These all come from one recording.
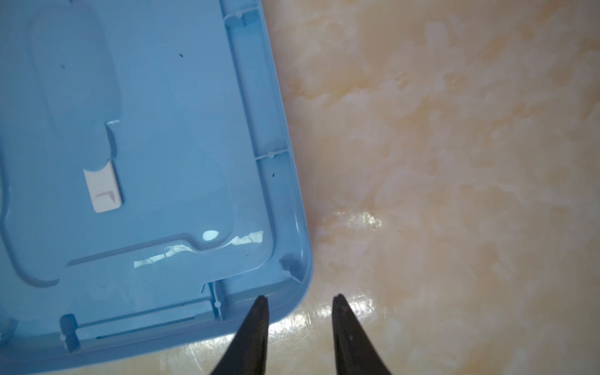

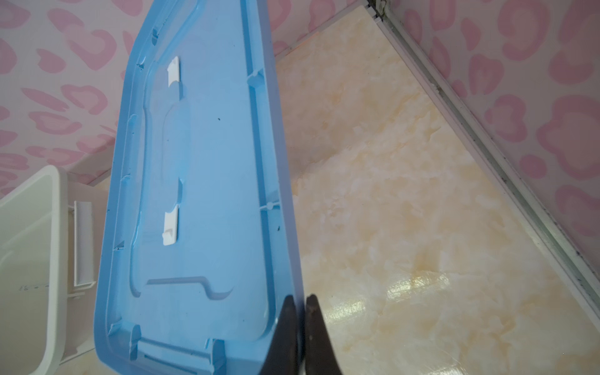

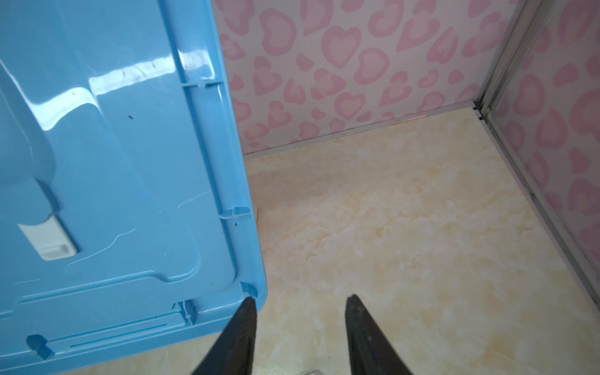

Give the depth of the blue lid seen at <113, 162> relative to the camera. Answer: 118 mm.
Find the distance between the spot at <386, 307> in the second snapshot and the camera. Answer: 272 mm.
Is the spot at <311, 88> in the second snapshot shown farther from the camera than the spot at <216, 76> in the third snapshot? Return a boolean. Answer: True
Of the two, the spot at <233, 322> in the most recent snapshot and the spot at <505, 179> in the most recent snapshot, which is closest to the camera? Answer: The spot at <233, 322> in the most recent snapshot.
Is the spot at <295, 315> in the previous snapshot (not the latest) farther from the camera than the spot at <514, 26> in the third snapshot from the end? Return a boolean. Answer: False
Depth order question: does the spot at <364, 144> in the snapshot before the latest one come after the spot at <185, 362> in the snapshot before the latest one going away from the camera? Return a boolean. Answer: True
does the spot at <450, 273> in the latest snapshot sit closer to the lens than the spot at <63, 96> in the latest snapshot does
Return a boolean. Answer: False
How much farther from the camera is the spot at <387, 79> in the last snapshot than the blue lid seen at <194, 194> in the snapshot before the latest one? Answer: 298 mm.
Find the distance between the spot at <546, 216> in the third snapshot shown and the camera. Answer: 372 mm.
